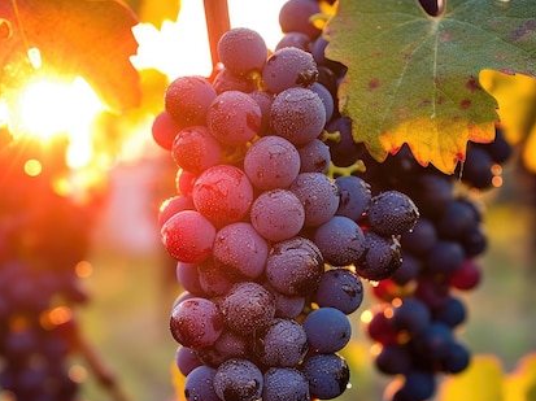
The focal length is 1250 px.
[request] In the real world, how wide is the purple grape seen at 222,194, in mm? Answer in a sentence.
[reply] To fit around the purple grape seen at 222,194, the fingers should spread 18 mm.
